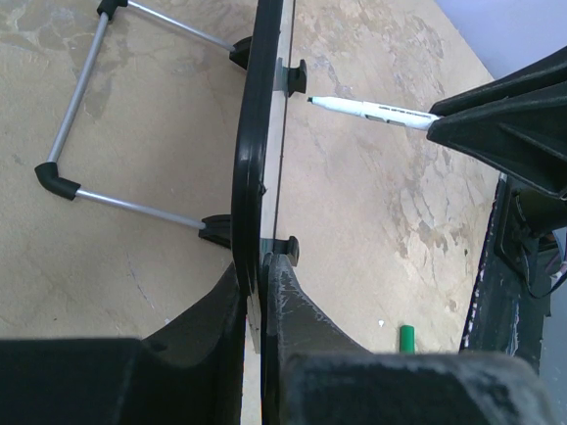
Query: Estimate how much forward motion is left before the fingertips come level with the white marker located at (388, 114). Measure in cm.
Result: 11.6 centimeters
Query: How far do I shift left or right to line up with the white marker located at (388, 114)? Measure in cm.
Result: 6.6 centimeters to the right
